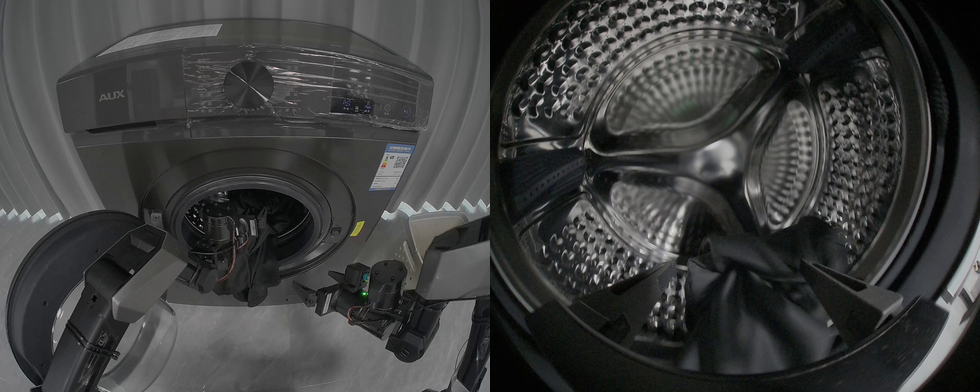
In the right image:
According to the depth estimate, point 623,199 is one hundred ninety-nine millimetres from the camera.
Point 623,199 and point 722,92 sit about two hundred fifty-six millimetres from each other.
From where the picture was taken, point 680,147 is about one hundred ninety-one millimetres away.
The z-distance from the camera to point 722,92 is one hundred eighty-four millimetres.
